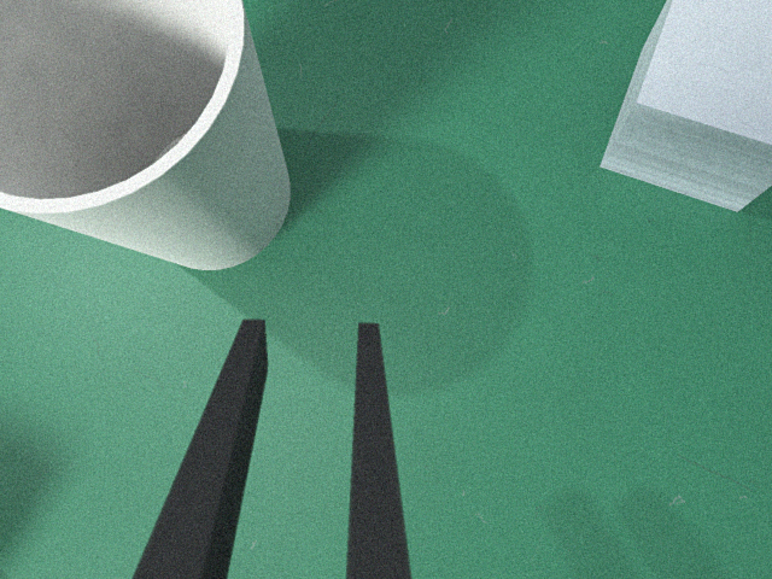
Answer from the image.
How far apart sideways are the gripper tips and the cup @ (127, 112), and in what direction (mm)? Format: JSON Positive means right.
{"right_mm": -68}
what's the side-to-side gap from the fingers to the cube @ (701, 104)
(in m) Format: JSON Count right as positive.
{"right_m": 0.100}
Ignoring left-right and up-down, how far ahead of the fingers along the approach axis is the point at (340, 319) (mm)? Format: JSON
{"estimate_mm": 82}
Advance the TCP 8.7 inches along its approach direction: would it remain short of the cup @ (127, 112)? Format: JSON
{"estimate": false}
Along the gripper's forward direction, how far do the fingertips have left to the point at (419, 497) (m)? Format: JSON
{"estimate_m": 0.039}
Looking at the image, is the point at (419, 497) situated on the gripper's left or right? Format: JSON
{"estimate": "right"}
